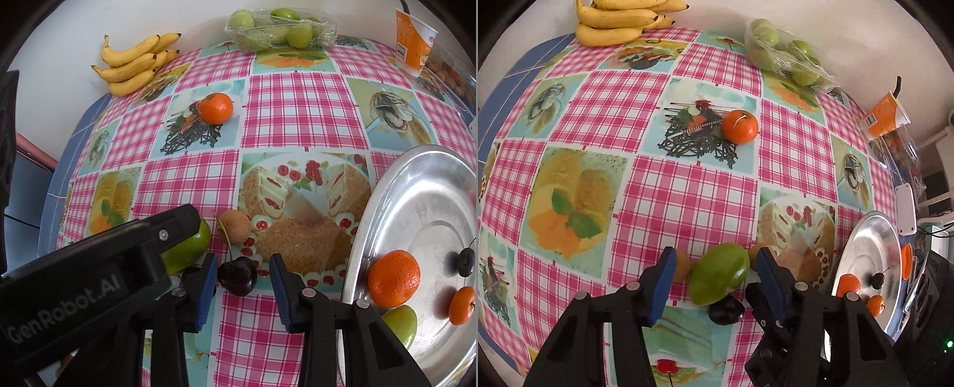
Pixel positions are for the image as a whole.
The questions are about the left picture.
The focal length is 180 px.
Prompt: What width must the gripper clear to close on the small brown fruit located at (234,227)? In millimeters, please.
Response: 23 millimeters, roughly.

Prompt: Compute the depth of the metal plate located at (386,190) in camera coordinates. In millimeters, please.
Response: It's about 91 millimeters away.

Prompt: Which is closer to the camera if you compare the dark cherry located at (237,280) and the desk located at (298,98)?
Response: The dark cherry is closest.

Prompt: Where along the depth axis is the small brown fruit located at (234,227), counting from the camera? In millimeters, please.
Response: 123 millimeters or so.

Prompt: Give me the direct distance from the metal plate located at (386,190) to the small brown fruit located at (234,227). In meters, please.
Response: Best guess: 0.108 meters.

